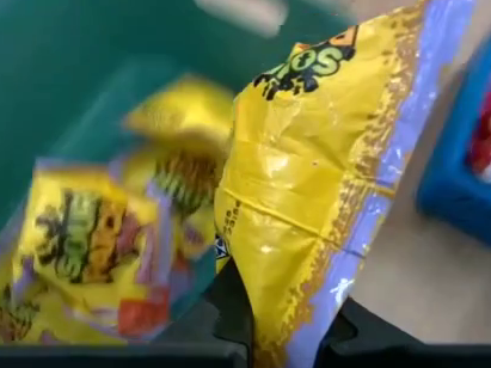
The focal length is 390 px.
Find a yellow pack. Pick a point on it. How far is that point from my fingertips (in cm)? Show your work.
Where the fingertips would meet: pixel (262, 263), depth ≈ 11.0 cm
Yellow pack: pixel (92, 246), depth ≈ 15.3 cm
Ahead = object depth - fingertip depth = 15.3 - 11.0 = 4.3 cm
Right of the fingertips ≈ -6.3 cm
Down from the fingertips ≈ 0.1 cm
Straight-line distance = √(ahead² + right² + down²) = √(4.3² + (-6.3)² + 0.1²) = 7.6 cm
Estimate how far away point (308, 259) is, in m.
0.067
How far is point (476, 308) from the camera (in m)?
0.207
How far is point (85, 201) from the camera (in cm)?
15.4
